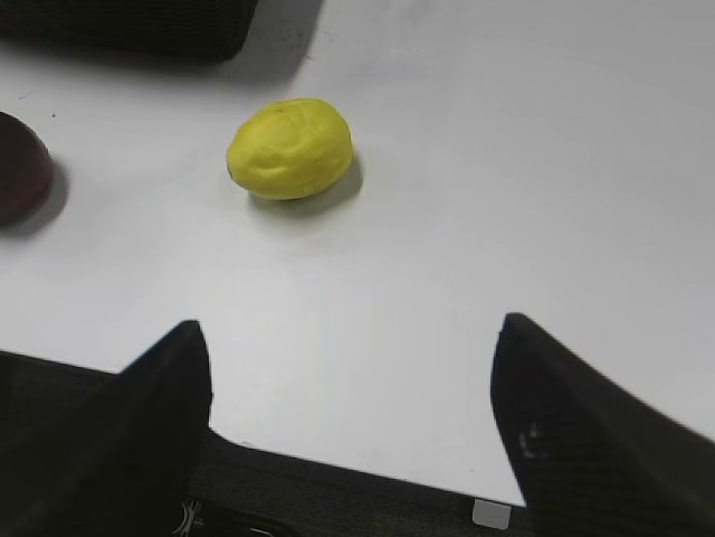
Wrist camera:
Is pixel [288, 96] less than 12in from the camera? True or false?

False

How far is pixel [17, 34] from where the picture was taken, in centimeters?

About 43.1cm

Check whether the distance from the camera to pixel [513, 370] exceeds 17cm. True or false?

False

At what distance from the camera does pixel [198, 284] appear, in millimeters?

About 349mm

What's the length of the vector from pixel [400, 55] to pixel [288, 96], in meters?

About 0.094m

